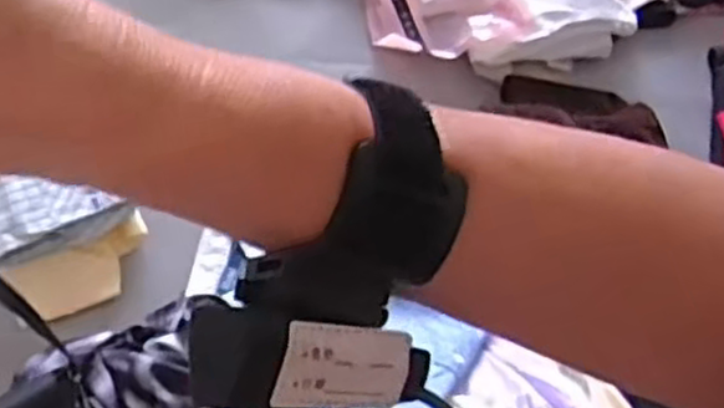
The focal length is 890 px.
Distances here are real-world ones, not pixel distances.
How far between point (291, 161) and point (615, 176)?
0.098m

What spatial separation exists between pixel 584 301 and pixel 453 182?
72 mm

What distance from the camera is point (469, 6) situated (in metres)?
1.017

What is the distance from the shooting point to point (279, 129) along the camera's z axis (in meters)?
0.221

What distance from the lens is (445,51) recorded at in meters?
1.014

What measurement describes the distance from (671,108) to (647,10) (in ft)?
0.396

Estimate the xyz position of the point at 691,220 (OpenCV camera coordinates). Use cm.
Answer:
(9.5, 0.5, 27.1)

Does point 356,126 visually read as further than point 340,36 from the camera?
No

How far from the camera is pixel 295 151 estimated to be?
8.82 inches

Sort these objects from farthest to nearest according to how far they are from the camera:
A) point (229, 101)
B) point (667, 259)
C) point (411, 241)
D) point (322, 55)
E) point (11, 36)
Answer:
point (322, 55), point (667, 259), point (411, 241), point (229, 101), point (11, 36)

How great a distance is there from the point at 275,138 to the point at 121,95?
4.0 cm

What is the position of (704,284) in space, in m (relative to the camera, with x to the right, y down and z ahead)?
(0.099, 0.023, 0.273)

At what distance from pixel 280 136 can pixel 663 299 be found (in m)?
0.133

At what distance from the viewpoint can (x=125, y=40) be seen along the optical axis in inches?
8.10

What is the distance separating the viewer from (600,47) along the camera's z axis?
3.570ft

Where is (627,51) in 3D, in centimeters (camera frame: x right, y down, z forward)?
(31.7, -18.4, 110.7)

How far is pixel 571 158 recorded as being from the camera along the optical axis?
25.9 cm

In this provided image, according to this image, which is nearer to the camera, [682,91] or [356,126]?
[356,126]

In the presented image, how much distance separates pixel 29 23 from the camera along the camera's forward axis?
19.1cm

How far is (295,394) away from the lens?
0.815 feet

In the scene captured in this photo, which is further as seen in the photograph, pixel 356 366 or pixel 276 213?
pixel 356 366

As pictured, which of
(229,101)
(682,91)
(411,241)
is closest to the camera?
(229,101)

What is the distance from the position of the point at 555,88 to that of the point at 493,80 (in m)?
0.077
